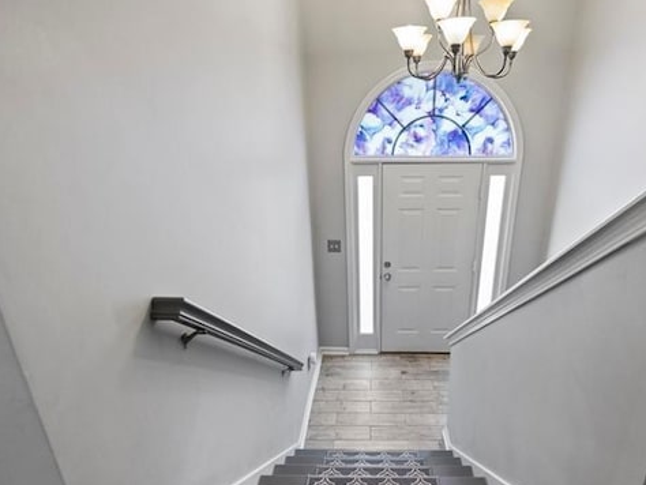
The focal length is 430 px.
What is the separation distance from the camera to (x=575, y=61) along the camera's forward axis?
3.35 m

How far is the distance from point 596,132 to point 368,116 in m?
1.87

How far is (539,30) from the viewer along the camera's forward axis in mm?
3383

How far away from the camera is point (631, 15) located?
99.4 inches

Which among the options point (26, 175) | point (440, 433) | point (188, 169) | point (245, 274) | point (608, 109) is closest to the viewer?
point (26, 175)

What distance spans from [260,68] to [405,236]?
2.42m

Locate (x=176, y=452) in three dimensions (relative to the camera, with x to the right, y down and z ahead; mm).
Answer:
(-426, 622, 1310)

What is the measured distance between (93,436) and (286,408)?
7.31 feet

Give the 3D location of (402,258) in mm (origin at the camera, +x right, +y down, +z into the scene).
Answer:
(830, 162, 4354)

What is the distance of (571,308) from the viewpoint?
1222 millimetres

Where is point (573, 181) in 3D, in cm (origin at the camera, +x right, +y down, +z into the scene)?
(206, -50, 337)

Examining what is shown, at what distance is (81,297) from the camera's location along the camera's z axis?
882mm

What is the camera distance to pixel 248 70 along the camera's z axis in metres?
2.14

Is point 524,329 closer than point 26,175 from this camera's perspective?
No

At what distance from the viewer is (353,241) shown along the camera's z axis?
4287 mm

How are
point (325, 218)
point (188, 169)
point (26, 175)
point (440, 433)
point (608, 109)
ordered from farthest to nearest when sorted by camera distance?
point (325, 218) → point (440, 433) → point (608, 109) → point (188, 169) → point (26, 175)

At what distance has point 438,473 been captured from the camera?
233 cm

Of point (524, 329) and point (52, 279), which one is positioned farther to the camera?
point (524, 329)

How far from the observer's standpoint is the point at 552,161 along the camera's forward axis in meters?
3.77

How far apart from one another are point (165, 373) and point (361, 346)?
365 cm

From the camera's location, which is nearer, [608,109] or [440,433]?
[608,109]

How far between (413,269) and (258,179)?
8.26ft

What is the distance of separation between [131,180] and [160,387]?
558 millimetres
